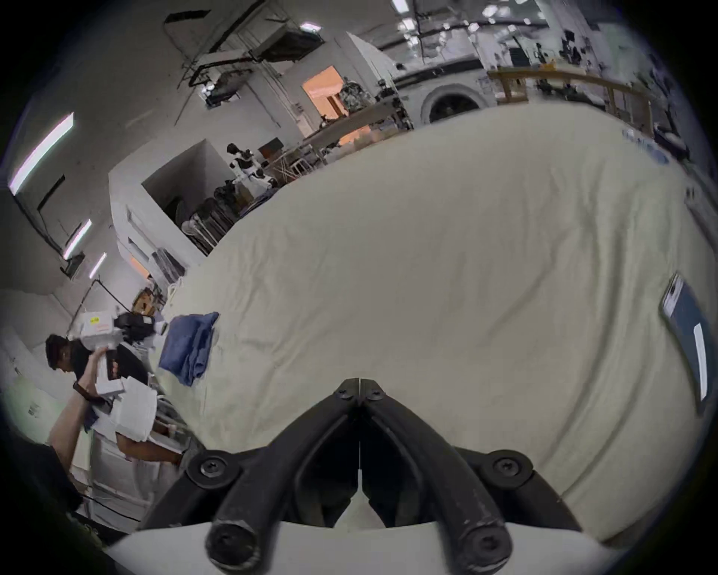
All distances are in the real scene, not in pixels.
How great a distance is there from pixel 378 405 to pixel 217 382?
0.34 meters

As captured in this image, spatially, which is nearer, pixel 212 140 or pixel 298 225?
pixel 298 225

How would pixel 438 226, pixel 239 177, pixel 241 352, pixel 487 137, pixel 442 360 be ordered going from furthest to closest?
pixel 239 177
pixel 487 137
pixel 241 352
pixel 438 226
pixel 442 360

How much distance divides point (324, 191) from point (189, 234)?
13.958ft

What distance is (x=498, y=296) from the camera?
0.564 feet

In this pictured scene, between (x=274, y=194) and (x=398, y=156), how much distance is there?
32.62 inches

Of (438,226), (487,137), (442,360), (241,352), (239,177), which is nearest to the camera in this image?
(442,360)

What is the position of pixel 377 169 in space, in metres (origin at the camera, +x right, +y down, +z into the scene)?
(0.051, -0.331, 0.538)

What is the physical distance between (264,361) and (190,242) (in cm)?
443.3

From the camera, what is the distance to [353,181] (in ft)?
1.82

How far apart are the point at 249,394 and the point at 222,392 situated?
3.15 inches

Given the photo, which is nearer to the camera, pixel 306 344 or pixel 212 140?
pixel 306 344

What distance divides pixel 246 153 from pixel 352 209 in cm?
397.3

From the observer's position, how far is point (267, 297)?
1.211ft

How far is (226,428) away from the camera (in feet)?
0.74

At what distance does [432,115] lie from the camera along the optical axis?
1012 millimetres

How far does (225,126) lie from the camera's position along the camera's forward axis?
11.830ft

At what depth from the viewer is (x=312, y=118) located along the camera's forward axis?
4.91 meters

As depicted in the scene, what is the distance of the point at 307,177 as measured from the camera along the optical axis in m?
0.97

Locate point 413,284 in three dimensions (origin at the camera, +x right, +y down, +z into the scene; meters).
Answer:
(0.060, -0.004, 0.232)

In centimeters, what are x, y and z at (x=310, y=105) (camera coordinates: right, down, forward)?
(-141.4, -530.8, 458.3)

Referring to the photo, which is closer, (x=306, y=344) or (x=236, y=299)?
(x=306, y=344)

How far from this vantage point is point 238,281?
49.4cm
